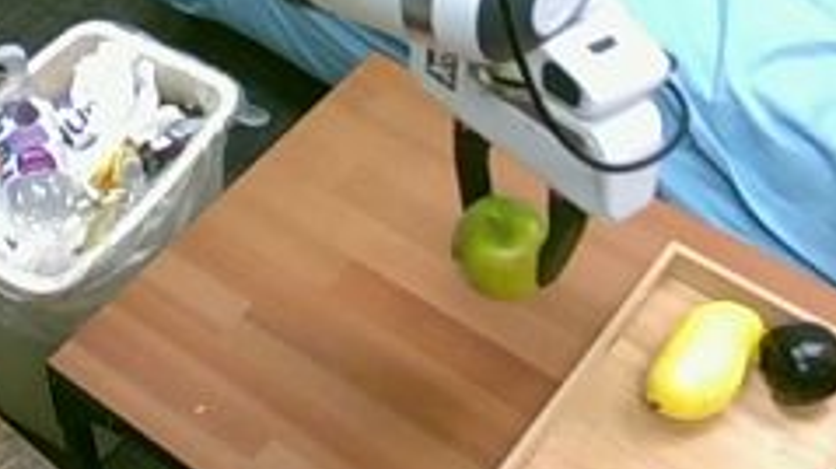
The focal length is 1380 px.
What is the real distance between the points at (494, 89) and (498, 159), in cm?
8.4
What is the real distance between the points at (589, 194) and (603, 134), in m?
0.05
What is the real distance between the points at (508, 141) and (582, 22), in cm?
11.1
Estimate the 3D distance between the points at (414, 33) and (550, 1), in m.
0.08
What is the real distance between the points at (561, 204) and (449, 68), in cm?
12.0
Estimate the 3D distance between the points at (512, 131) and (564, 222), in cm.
6.8
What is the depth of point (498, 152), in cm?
95.7
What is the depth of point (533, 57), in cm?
81.4
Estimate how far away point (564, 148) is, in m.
0.85
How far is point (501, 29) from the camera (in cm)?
71.6
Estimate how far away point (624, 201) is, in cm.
82.7
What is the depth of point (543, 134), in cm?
86.2
